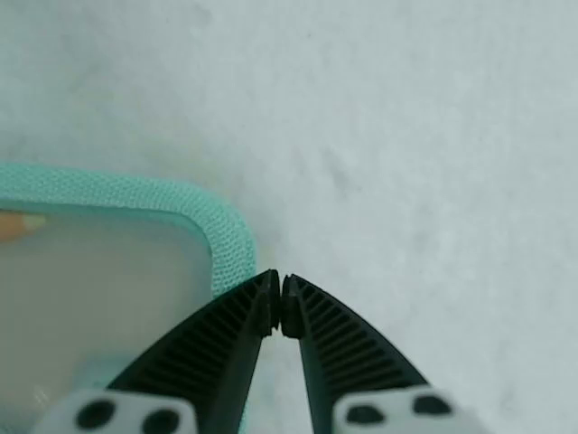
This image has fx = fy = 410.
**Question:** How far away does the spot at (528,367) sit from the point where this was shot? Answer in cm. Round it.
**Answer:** 14 centimetres

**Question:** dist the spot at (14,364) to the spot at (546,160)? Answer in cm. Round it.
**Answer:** 20 centimetres

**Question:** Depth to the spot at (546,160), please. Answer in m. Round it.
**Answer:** 0.13 metres

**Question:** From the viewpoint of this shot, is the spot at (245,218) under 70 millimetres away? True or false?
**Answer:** false

